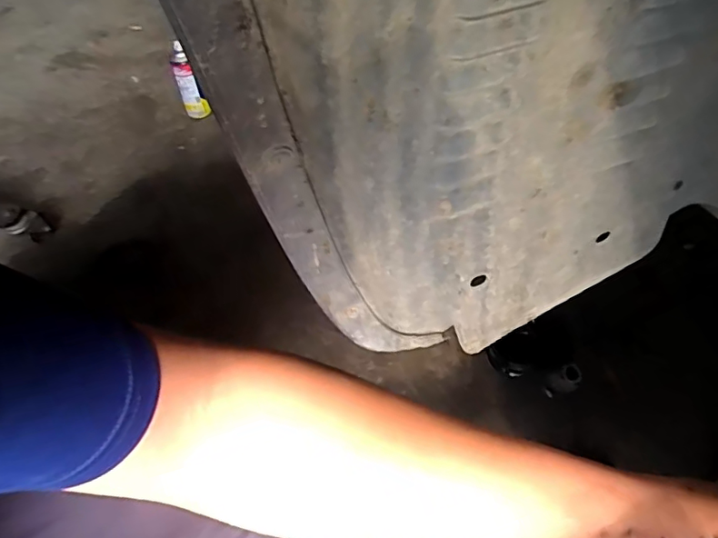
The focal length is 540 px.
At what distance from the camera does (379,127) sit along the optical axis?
0.243m

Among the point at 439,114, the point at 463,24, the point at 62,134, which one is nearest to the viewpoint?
the point at 463,24

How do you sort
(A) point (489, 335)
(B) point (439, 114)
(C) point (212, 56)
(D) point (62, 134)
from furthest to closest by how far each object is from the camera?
(D) point (62, 134) > (A) point (489, 335) > (B) point (439, 114) > (C) point (212, 56)

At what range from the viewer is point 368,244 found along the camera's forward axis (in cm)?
29.1

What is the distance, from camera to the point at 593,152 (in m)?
0.311

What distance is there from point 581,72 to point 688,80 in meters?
0.082

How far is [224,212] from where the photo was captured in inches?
41.79

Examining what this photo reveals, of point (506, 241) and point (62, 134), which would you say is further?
point (62, 134)

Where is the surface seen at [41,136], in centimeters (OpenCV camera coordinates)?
(-77.8, -32.4, 131.9)

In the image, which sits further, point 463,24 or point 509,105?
point 509,105

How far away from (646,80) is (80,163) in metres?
1.267

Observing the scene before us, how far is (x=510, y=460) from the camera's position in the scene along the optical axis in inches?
12.91

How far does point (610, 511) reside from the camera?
0.318 m

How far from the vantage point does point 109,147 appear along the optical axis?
126.4 centimetres

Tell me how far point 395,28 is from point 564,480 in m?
0.275

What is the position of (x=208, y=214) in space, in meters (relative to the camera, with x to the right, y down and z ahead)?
(-0.298, -0.109, 1.067)

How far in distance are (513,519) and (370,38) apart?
0.906 feet

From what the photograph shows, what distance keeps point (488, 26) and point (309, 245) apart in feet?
0.390

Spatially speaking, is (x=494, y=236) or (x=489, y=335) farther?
(x=489, y=335)

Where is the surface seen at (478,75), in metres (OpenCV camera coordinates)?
(0.053, -0.085, 0.237)

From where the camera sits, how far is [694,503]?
0.309m

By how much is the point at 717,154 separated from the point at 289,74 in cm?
31.1

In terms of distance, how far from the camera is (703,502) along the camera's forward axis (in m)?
0.309
